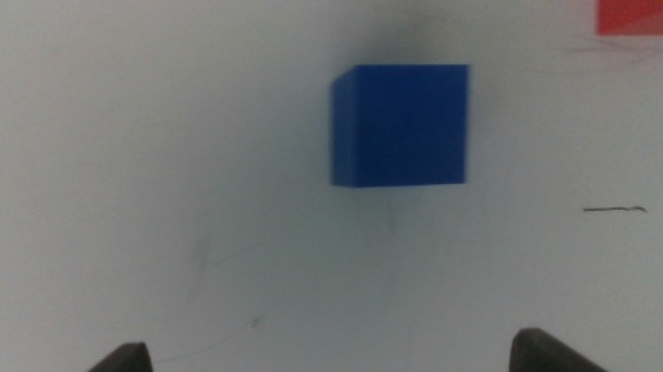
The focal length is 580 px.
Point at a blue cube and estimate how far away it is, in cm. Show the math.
Pixel: (403, 125)
Edges: (399, 65), (399, 186)
Size in pixels = 186 - 65 = 121 px
Actual size ≈ 4.9 cm
Depth = focal length * actual size / size in pixels = 580 * 4.9 / 121 = 23.5 cm
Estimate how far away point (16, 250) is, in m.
0.274
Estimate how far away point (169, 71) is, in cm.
27.8
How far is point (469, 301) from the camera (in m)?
0.310
